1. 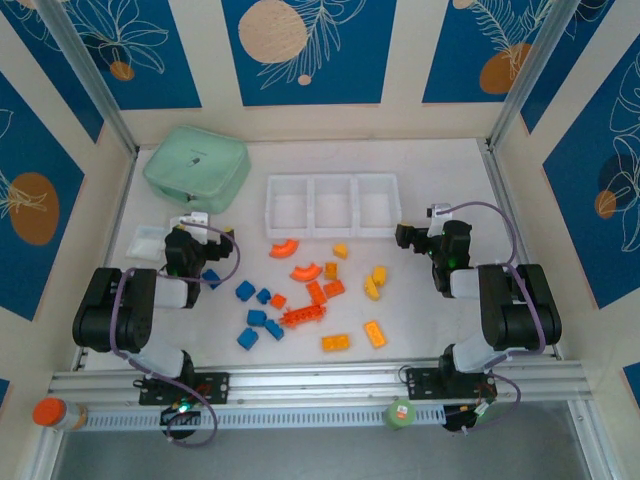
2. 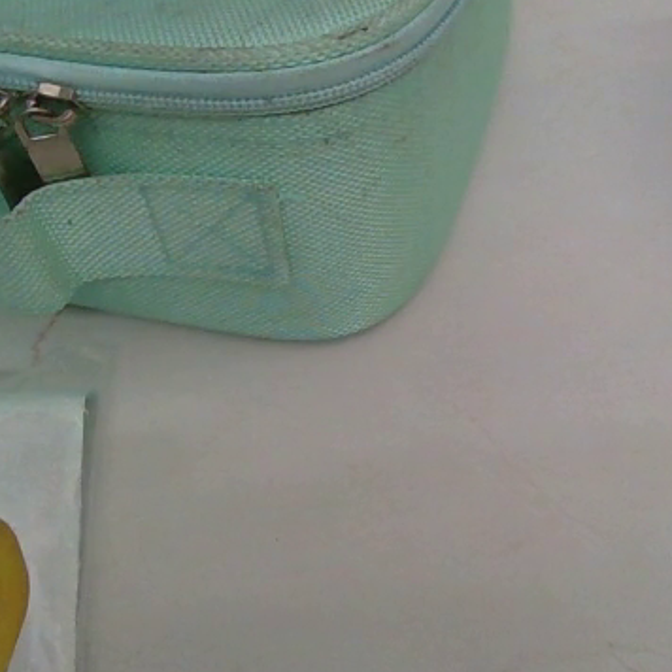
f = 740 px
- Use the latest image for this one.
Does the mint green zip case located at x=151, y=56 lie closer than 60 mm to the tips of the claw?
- no
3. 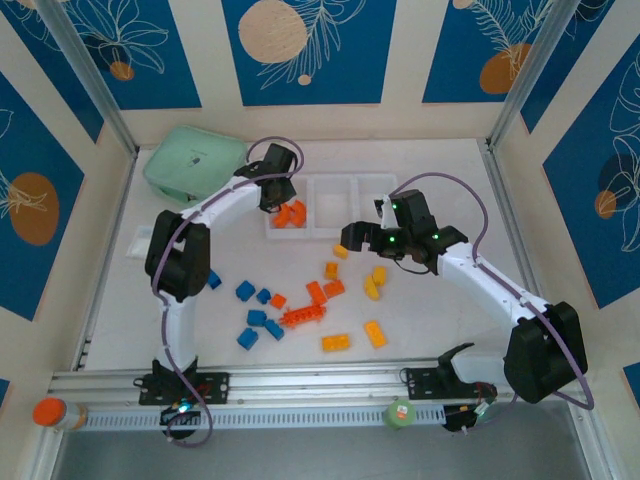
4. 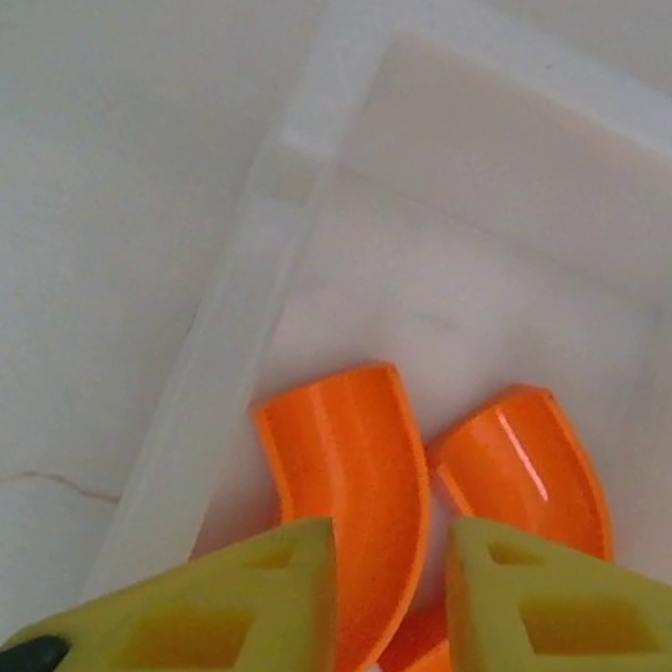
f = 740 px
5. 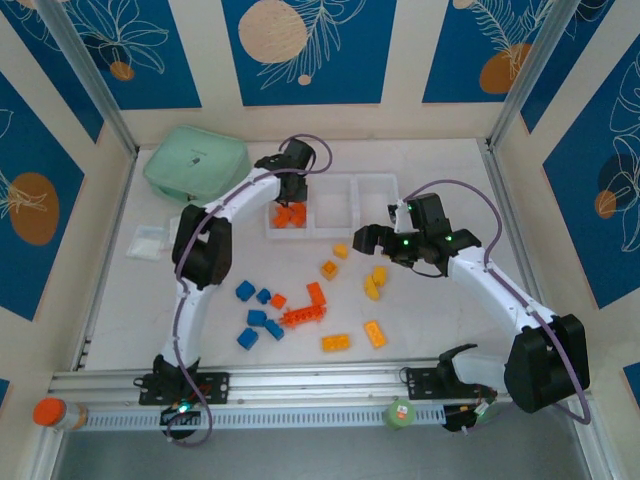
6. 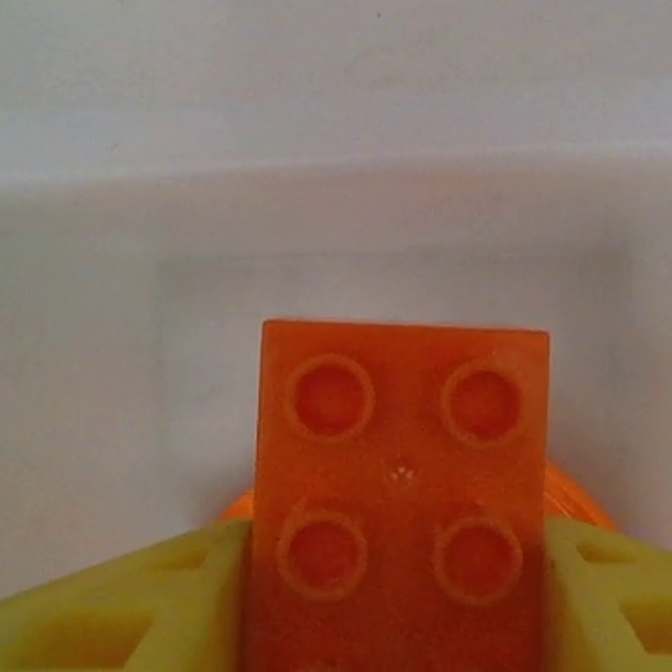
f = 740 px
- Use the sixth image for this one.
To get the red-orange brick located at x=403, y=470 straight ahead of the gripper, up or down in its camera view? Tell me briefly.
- I'd say up.
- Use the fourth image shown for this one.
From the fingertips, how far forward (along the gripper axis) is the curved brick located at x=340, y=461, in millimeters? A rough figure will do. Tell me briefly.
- About 51 mm along the axis.
